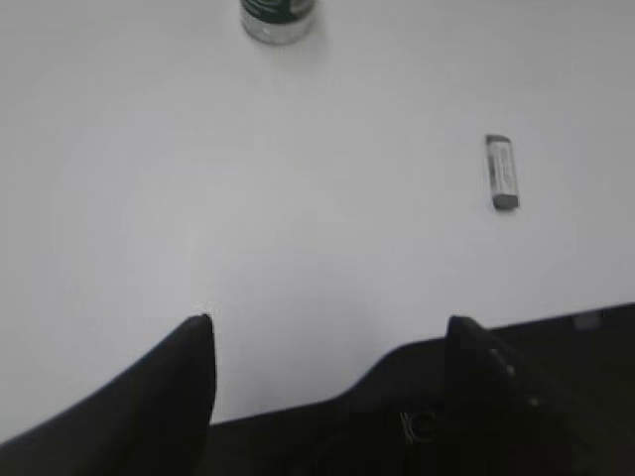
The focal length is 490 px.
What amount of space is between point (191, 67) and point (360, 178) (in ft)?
0.503

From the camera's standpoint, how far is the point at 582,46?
0.427 m

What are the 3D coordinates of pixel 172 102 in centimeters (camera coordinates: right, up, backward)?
(-10.6, 8.7, -35.8)

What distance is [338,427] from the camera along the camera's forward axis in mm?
293

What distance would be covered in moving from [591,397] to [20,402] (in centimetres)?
34.6

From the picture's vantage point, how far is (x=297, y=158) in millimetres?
354

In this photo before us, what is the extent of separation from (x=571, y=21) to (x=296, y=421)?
40.7cm

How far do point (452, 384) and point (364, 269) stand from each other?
21.8 cm

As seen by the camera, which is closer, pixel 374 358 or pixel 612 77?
pixel 374 358

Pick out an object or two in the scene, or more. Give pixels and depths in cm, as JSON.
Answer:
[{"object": "eraser", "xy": [503, 172], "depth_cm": 36.2}]

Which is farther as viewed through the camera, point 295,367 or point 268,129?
point 268,129

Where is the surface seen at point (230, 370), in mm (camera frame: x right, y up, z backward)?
(-53, -90, -296)

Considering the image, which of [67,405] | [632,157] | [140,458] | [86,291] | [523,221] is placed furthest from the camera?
[632,157]

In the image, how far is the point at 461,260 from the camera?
1.120 ft

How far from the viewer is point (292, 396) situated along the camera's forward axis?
0.971 feet

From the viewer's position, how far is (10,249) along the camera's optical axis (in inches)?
12.03

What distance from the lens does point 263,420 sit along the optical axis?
28.9 centimetres

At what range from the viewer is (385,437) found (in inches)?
11.61
